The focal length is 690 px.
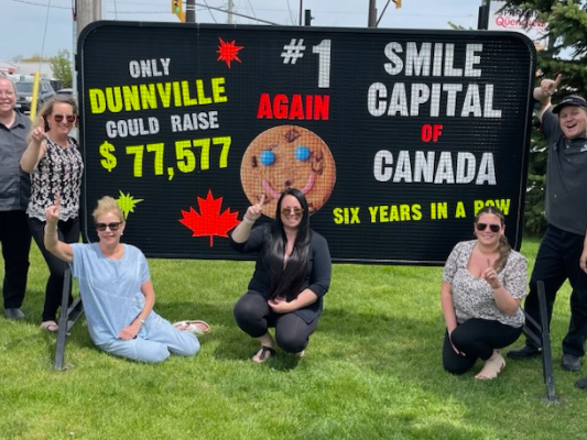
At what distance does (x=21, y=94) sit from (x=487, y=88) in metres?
25.3

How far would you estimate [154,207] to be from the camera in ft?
16.3

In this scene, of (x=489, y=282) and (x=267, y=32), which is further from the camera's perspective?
(x=267, y=32)

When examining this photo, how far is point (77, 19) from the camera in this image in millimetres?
9789

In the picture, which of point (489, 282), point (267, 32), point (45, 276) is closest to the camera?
point (489, 282)

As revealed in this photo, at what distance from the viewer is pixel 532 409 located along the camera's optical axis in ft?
13.1

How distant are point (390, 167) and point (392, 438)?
6.48ft

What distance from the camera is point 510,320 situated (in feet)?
14.3

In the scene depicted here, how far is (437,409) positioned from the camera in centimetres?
394

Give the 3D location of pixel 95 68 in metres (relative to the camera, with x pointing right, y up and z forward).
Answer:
(-1.35, 1.03, 4.77)

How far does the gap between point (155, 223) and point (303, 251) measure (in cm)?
118

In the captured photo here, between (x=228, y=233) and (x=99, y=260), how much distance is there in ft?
2.99

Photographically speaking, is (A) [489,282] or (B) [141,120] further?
(B) [141,120]

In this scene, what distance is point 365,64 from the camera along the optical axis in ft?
15.5

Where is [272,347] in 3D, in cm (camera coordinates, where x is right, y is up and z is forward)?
(-14, -86, 470)

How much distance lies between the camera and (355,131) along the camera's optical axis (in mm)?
4815

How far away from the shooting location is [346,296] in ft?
21.2

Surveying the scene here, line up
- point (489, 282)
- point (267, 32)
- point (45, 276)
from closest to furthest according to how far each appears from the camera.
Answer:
point (489, 282)
point (267, 32)
point (45, 276)

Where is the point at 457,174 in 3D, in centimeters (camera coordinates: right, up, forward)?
(115, 32, 482)

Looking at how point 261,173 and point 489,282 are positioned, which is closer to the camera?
point 489,282

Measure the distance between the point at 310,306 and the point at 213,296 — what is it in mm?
2009

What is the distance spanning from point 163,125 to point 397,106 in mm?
1618

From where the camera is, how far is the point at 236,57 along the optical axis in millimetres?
4761
